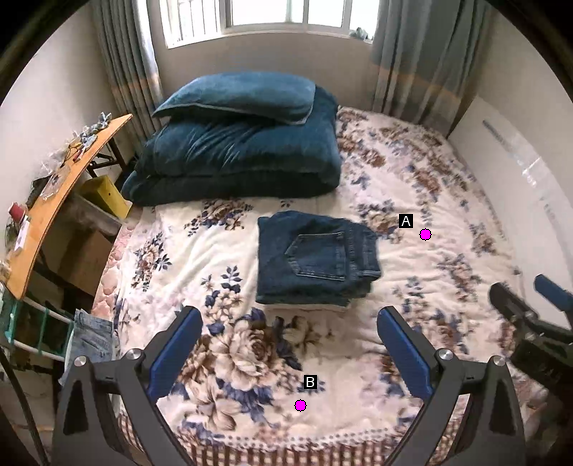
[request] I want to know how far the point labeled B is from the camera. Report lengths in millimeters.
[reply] 409mm
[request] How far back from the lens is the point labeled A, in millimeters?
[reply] 698mm
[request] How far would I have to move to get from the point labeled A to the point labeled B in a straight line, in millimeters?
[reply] 689mm
